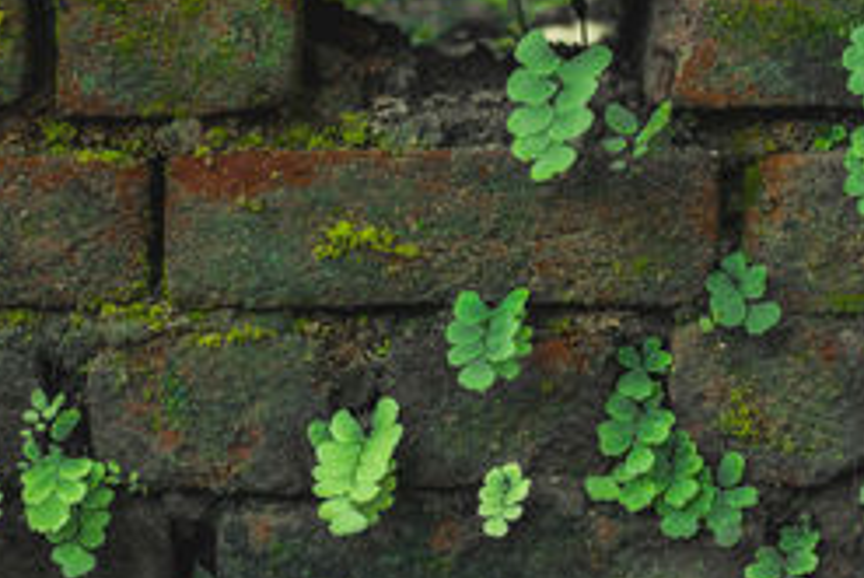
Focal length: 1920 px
Pixel (131, 373) lies at a distance from the seedling at (550, 103) of about 17.4cm.
The camera sees the seedling at (550, 103) at a depth of 66.2cm.
From pixel (274, 26) to pixel (40, 281) it is 12.1cm.
Pixel (194, 467) sits 67.8cm from the camera.
Pixel (40, 281) lies at roughly 66.9cm from the camera.
The estimated depth of pixel (274, 26) from the camera is 66.1cm.
The distance from the camera to pixel (131, 373) is 67.2cm.
